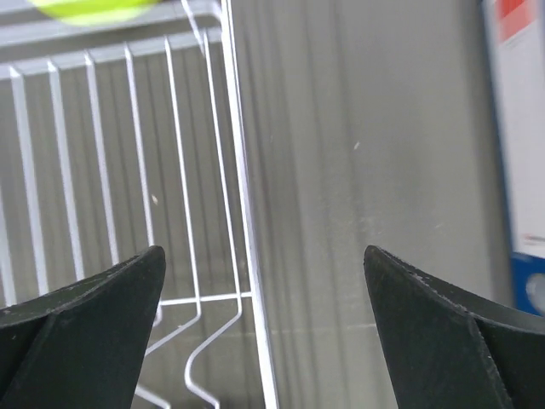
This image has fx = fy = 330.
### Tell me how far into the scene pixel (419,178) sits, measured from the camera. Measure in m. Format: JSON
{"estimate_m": 0.263}

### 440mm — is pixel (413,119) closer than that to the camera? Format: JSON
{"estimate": true}

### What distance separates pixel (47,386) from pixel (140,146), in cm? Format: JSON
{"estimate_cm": 22.8}

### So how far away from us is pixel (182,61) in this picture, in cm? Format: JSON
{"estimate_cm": 26.8}

